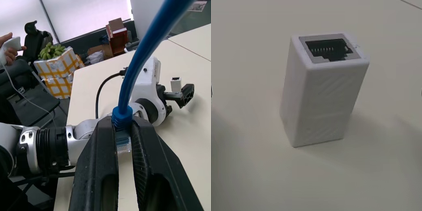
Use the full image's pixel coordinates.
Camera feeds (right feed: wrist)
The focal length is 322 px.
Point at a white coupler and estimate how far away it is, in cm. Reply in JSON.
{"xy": [324, 88], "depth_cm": 9.5}
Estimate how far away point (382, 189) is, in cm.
10.0
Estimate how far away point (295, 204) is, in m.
0.094
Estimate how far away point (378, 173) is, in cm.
10.5
